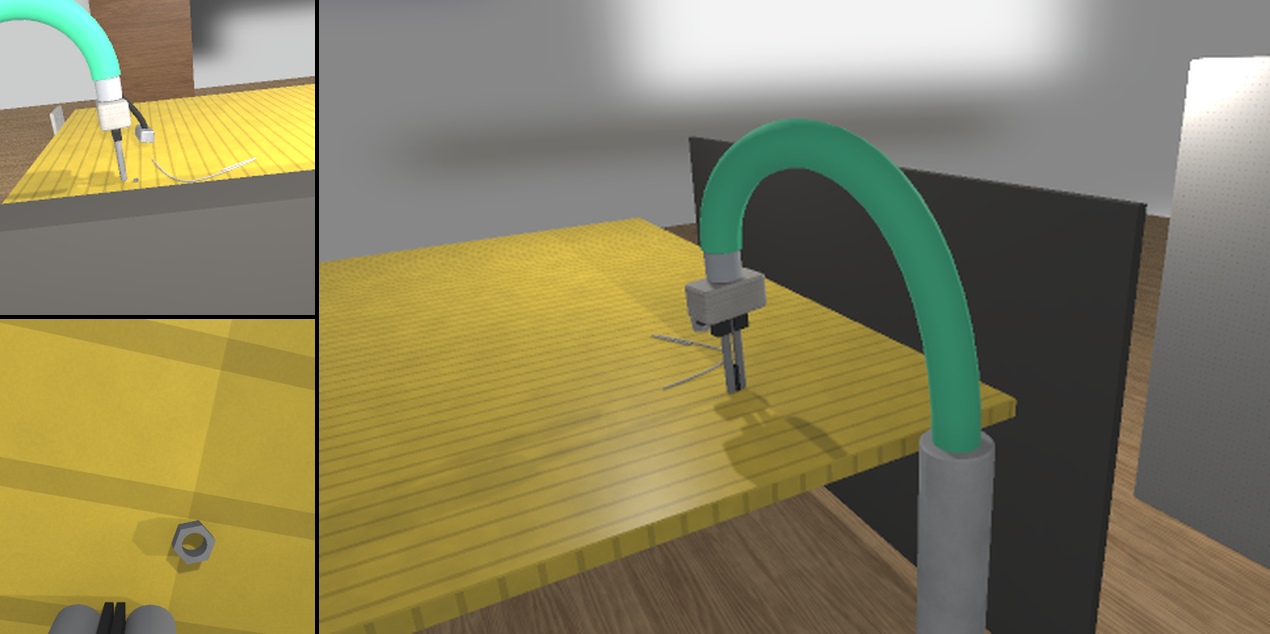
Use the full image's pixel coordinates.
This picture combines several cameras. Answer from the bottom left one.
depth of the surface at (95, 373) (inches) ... 3.2
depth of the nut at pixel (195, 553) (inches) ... 3.4
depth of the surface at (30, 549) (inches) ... 3.4
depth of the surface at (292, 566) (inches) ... 3.6
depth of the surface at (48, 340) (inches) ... 3.2
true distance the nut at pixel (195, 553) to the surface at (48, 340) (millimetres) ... 63
